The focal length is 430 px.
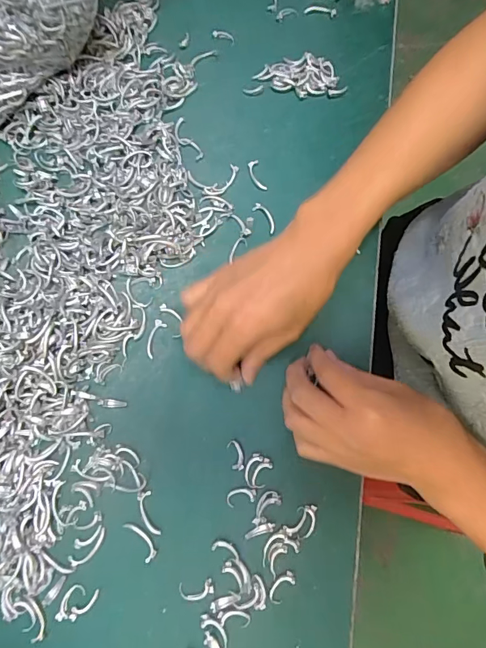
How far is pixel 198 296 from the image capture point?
0.300 m

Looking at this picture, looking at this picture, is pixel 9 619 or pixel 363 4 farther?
pixel 363 4

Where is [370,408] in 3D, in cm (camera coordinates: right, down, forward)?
(7.6, 5.0, 25.3)

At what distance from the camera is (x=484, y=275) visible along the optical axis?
23.3 centimetres

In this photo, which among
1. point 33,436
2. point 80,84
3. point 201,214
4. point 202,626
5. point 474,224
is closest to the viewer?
point 474,224

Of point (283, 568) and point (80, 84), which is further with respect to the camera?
point (80, 84)

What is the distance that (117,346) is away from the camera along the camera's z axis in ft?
1.094

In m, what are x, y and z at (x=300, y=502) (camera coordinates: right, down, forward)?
(0.040, 0.123, 0.296)

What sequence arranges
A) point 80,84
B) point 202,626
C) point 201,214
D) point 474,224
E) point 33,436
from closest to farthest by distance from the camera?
1. point 474,224
2. point 202,626
3. point 33,436
4. point 201,214
5. point 80,84

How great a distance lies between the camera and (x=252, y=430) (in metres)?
0.312

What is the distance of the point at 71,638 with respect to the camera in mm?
281

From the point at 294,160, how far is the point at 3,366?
0.945ft

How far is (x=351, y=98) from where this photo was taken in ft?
1.271

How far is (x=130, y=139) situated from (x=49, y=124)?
7.9 centimetres

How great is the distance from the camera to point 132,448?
31.3 centimetres

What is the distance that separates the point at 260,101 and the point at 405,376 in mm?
294

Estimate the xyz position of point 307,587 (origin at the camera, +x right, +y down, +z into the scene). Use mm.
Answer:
(42, 171, 280)

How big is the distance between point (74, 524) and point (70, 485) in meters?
0.026

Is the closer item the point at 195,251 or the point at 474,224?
the point at 474,224

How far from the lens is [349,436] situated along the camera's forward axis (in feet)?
0.853

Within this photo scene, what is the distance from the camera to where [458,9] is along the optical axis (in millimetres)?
1398

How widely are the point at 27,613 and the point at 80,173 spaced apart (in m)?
0.335

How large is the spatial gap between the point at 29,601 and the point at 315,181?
374 mm
